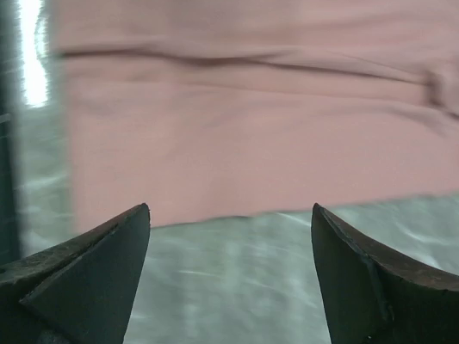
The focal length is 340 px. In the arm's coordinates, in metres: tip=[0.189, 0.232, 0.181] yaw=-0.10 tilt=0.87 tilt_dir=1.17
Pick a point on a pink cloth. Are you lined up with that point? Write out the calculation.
Pink cloth: at (232, 91)
Spot straight below the gripper: (175, 182)
Offset right in the image ≈ 0.055 m
Offset up in the image ≈ 0.085 m
Image right, in the arm's axes = (cos(yaw), sin(yaw)) = (cos(-0.10), sin(-0.10)) = (0.995, -0.100)
Image up, in the arm's axes = (-sin(yaw), cos(yaw)) = (0.100, 0.995)
Move = offset right × image right + offset up × image up = 0.055 × (0.995, -0.100) + 0.085 × (0.100, 0.995) = (0.063, 0.079) m
Target = tip + move = (0.189, 0.232) + (0.063, 0.079) = (0.252, 0.311) m
Distance to move = √(0.063² + 0.079²) = 0.101 m
Lined up (within 0.02 m)? 0.101 ≥ 0.02, so no
